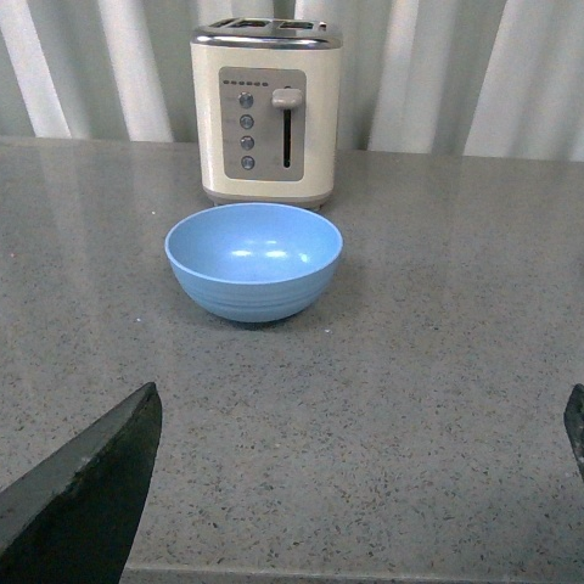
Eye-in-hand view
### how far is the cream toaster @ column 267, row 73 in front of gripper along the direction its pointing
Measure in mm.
424

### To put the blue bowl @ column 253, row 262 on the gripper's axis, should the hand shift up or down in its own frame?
down

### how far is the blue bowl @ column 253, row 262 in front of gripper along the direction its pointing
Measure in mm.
312

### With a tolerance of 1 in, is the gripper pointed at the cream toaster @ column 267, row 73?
No.

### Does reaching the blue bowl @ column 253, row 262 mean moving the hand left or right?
left

